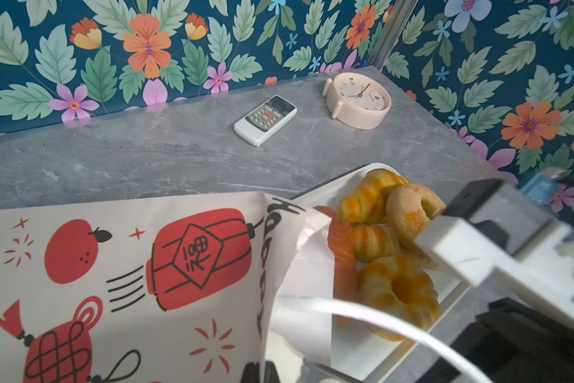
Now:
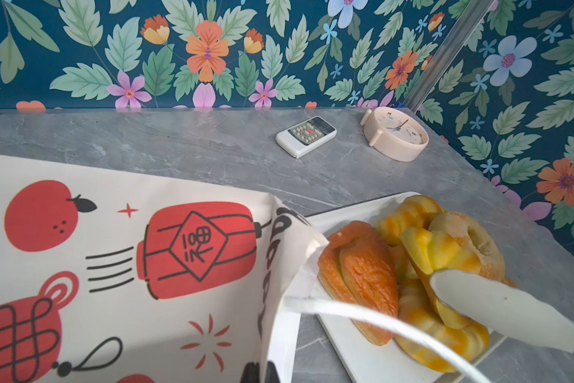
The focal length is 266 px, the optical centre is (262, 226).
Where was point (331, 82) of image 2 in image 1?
[288, 53]
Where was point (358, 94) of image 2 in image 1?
[319, 60]
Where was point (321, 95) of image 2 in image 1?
[280, 68]
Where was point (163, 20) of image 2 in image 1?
[91, 22]
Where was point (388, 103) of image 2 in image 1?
[353, 63]
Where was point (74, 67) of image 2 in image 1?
[7, 89]
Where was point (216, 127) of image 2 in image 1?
[171, 126]
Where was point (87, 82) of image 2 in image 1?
[25, 102]
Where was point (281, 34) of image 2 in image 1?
[224, 13]
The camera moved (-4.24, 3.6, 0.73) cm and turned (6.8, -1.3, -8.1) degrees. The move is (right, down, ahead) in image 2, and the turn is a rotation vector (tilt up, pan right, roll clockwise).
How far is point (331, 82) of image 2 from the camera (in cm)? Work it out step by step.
In image 1: (288, 53)
Lens distortion: small, but non-square pixels can throw off triangulation
Estimated depth ≈ 58.3 cm
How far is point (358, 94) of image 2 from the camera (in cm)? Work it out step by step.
In image 1: (319, 60)
Lens distortion: small, but non-square pixels can throw off triangulation
Estimated depth ≈ 64.6 cm
